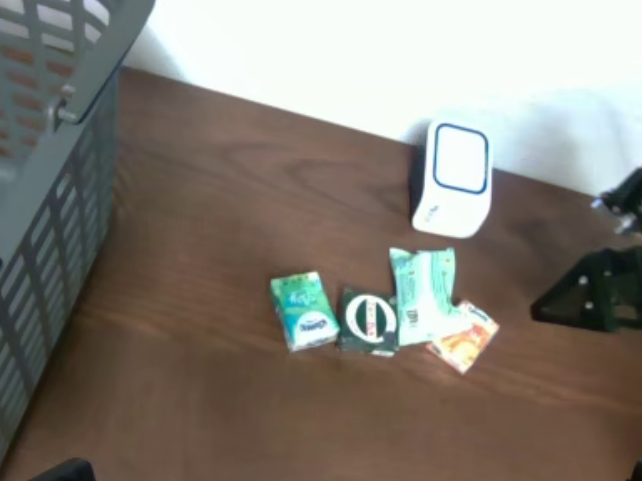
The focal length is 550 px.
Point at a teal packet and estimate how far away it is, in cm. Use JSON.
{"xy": [298, 296], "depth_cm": 55.7}
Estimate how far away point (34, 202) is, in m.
0.267
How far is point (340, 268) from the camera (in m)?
0.623
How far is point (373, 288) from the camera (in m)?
0.625
